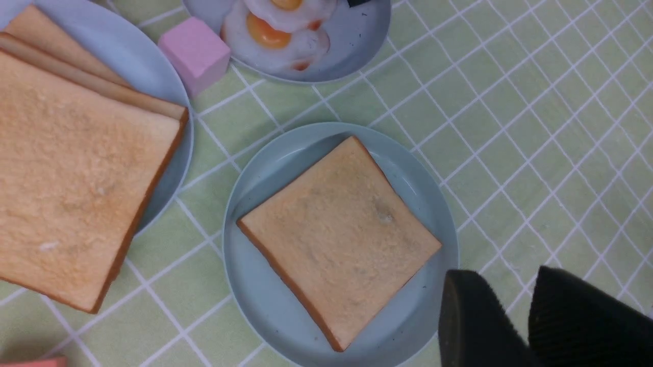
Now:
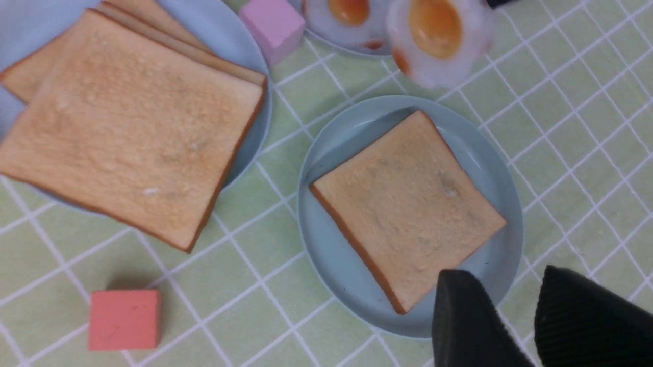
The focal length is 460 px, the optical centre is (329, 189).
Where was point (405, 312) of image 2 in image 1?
[342, 349]
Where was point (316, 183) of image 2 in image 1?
[244, 219]
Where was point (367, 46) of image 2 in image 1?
[293, 67]
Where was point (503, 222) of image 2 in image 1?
[438, 245]
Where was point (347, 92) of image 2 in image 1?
[277, 119]
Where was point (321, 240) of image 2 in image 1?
[252, 279]
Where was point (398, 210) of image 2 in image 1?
[332, 242]
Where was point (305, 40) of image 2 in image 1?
[232, 67]
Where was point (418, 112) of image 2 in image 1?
[351, 138]
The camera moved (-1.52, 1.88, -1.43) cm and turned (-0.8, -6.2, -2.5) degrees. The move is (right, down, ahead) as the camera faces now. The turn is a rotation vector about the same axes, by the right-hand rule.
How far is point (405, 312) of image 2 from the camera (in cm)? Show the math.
Match in image 1: (342, 349)
Lens distortion: small
Without the rotation = (342, 349) rotated by (0.8, 6.2, 2.5) degrees = (385, 345)
Shift in y = 345 - 312 = 33 px
Pixels from centre = 345 - 189 = 156 px
Depth = (focal length * move down - pixels from centre * move ahead) / shift = (460 * 1.88 - 156 * (-1.43)) / 33 = (864.8 - (-223.08)) / 33 = 1087.88 / 33 = 33.0 cm
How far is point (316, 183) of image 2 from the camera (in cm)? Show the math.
Match in image 1: (244, 219)
Lens distortion: small
Without the rotation = (244, 219) rotated by (0.8, 6.2, 2.5) degrees = (294, 210)
Shift in y = 210 - 183 = 27 px
Pixels from centre = 210 - 189 = 21 px
Depth = (focal length * move down - pixels from centre * move ahead) / shift = (460 * 1.88 - 21 * (-1.43)) / 27 = (864.8 - (-30.03)) / 27 = 894.83 / 27 = 33.1 cm
